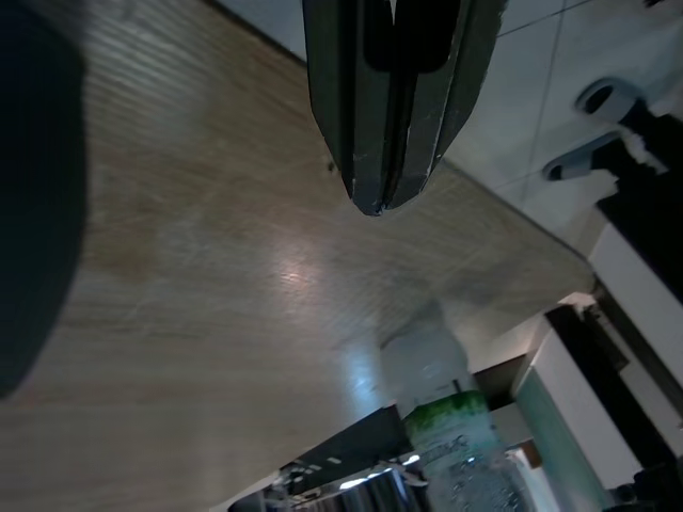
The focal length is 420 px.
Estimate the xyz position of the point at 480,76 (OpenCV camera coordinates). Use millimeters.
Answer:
(24, -32, 73)

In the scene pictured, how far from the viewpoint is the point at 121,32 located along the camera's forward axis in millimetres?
99

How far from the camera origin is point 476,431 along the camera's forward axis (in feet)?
0.892

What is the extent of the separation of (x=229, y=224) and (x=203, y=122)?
4.5 cm

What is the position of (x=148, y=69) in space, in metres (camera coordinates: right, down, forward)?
(-0.049, -0.048, 0.107)

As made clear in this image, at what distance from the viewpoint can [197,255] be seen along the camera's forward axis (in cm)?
16.8

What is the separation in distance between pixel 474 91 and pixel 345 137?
0.024 m

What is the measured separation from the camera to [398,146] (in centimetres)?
8.0

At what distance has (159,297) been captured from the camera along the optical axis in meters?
0.182

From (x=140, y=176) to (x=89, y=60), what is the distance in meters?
0.037

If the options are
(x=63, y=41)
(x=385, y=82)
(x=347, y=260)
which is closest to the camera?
(x=385, y=82)

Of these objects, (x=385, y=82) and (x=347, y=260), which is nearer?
(x=385, y=82)

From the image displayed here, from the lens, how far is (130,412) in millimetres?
269

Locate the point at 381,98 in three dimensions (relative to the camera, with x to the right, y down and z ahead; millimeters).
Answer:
(6, -27, 70)

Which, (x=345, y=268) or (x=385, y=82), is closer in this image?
(x=385, y=82)

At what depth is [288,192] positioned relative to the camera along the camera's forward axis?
0.155 metres

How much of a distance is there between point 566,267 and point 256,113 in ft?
0.794

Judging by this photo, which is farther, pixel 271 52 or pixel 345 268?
pixel 345 268

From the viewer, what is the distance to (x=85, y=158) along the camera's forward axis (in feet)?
0.397

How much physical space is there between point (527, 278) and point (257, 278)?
184mm

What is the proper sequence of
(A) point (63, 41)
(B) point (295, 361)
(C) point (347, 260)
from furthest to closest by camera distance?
(B) point (295, 361), (C) point (347, 260), (A) point (63, 41)

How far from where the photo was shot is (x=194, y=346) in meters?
0.225

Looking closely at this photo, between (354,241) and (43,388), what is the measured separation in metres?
0.175
